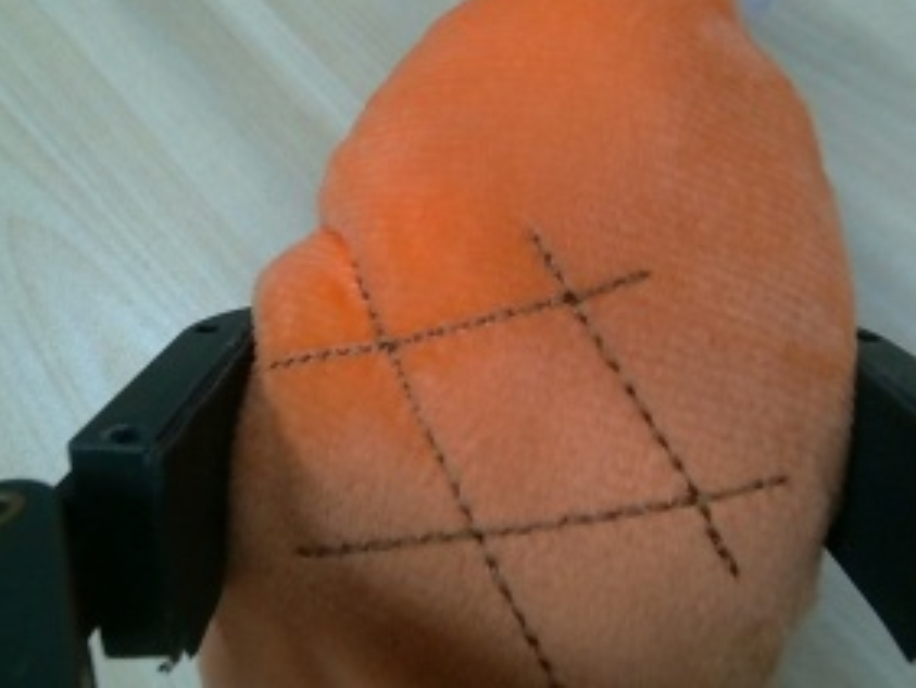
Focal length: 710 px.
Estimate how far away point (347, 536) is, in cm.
6.5
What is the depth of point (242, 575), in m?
0.073
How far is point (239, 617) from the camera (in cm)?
7.5
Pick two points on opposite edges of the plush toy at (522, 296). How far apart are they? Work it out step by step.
Real span ≈ 6.0 cm
Edges: (255, 296), (852, 296)
Apparent span = 852 − 255 = 597 px
